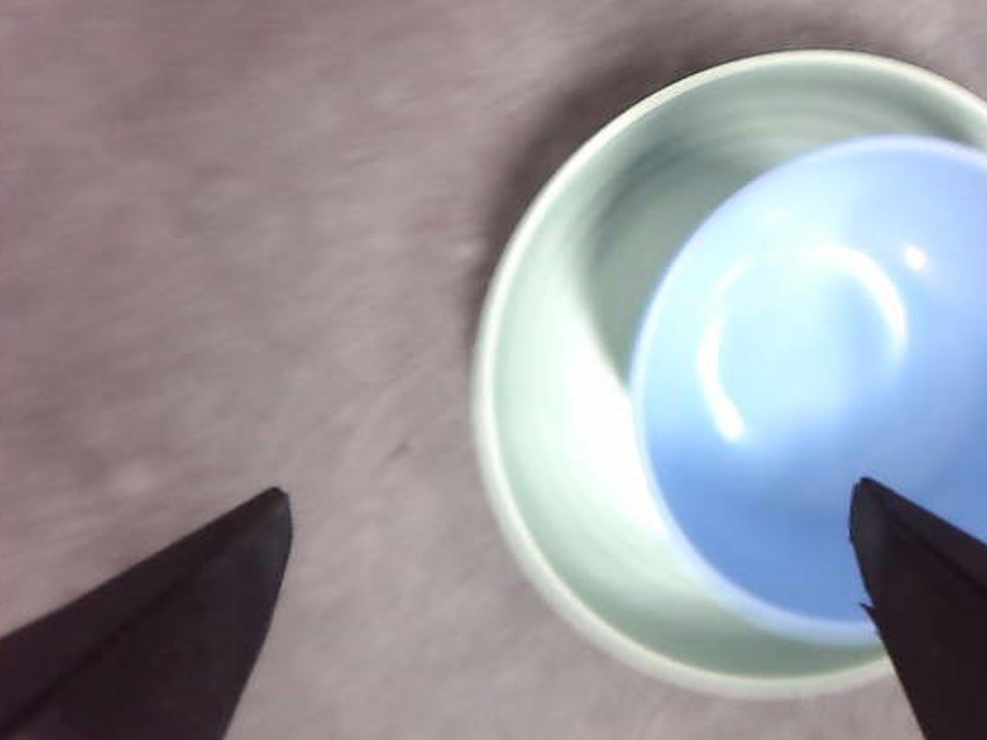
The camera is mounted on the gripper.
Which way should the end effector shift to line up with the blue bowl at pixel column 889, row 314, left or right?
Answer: Right
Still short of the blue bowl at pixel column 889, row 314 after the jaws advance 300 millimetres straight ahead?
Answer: No
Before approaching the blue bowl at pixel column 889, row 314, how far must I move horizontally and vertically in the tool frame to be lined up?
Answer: Right by 103 millimetres and down by 24 millimetres
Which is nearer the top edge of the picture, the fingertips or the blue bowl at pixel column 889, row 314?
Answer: The blue bowl at pixel column 889, row 314
